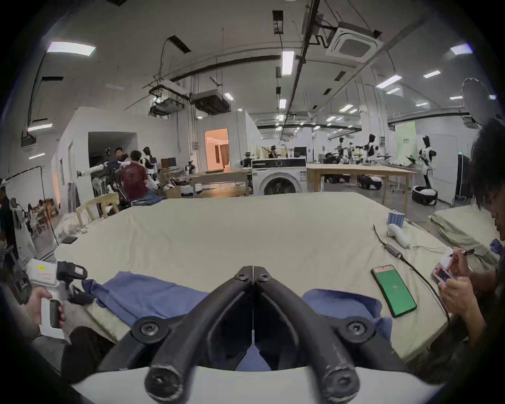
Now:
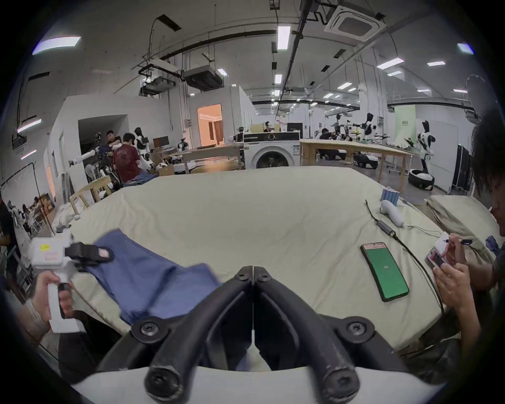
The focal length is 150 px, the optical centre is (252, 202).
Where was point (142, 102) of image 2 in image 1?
[151, 122]
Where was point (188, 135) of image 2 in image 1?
[195, 158]
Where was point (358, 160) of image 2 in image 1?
[362, 181]
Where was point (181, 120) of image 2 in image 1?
[188, 143]
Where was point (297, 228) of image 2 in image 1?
[311, 256]
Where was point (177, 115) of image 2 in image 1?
[184, 137]
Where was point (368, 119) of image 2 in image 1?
[370, 140]
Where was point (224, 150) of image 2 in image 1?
[232, 176]
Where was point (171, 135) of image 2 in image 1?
[179, 157]
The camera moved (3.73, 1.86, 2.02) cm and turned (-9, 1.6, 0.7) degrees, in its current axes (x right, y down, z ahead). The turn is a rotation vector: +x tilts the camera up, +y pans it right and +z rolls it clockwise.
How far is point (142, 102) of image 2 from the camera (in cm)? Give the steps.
Same point in image 1: (151, 122)
Lens distortion: too large to triangulate
Depth by eye: about 368.9 cm
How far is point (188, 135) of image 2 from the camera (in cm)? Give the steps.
Same point in image 1: (195, 158)
Lens distortion: too large to triangulate
Depth by eye: about 576.9 cm
